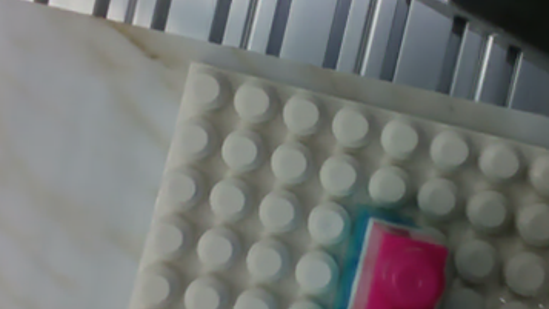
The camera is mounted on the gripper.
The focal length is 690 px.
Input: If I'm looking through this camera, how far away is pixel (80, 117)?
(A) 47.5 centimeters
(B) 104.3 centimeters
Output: A
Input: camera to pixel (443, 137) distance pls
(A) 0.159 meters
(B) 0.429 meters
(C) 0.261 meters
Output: B
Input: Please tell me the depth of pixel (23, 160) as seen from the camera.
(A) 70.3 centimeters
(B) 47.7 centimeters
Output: B
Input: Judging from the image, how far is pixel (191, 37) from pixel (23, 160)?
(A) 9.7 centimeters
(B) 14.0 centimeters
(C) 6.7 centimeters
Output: B
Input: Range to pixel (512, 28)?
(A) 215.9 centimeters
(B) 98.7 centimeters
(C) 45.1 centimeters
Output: C
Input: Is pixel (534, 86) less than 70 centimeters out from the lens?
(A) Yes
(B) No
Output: A
